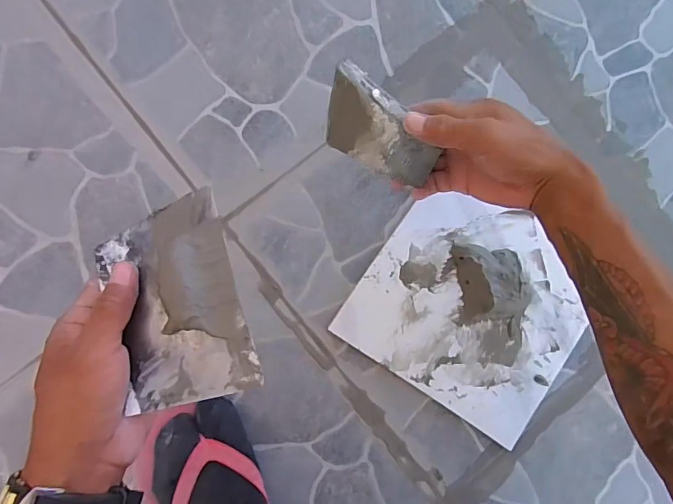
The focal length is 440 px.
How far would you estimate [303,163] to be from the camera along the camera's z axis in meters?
0.494

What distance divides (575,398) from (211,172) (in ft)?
1.608

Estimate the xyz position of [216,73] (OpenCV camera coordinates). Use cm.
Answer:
(-13.0, -19.6, 48.8)

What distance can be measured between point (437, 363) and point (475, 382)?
0.049 meters

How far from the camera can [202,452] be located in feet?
1.429

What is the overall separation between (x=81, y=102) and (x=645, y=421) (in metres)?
0.572

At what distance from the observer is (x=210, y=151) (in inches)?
19.11

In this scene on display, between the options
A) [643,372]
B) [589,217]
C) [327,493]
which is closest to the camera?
[643,372]

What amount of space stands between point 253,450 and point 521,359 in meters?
0.312

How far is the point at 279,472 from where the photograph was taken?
1.564 ft

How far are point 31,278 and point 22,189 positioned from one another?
0.093 m

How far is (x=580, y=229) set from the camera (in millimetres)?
305

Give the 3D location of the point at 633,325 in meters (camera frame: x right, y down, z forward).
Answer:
(0.192, 0.048, 0.272)

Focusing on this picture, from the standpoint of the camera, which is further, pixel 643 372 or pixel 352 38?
pixel 352 38

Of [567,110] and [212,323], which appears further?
[567,110]

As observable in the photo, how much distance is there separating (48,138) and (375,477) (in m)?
0.503

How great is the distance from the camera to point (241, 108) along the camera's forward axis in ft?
1.609

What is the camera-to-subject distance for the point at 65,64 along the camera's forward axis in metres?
0.481

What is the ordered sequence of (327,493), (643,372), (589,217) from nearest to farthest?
(643,372)
(589,217)
(327,493)

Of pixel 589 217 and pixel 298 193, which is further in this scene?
pixel 298 193

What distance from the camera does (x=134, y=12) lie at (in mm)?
486

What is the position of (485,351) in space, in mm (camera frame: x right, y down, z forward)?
(170, 113, 488)

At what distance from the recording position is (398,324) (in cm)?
48.4
